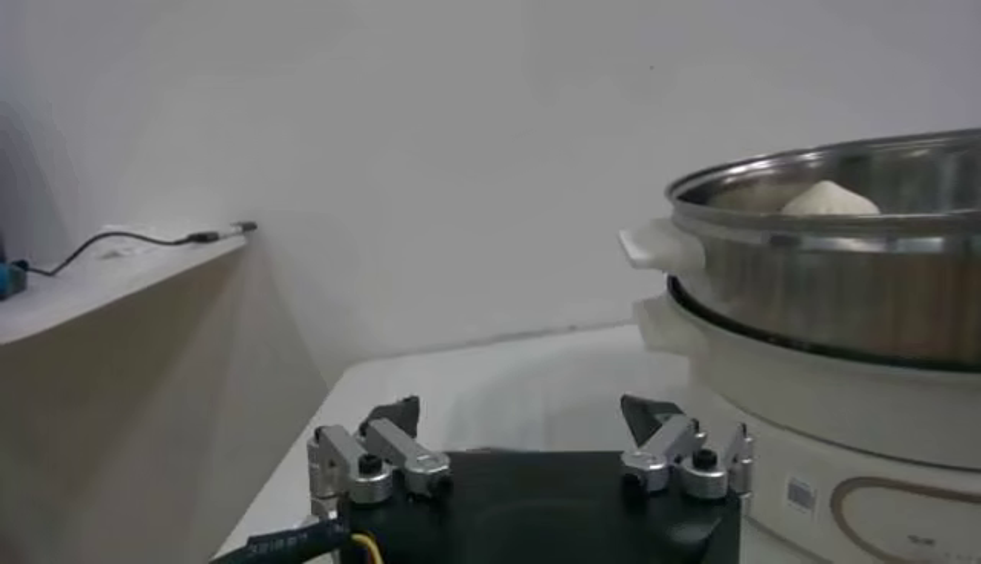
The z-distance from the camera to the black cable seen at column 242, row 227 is 0.669 m.
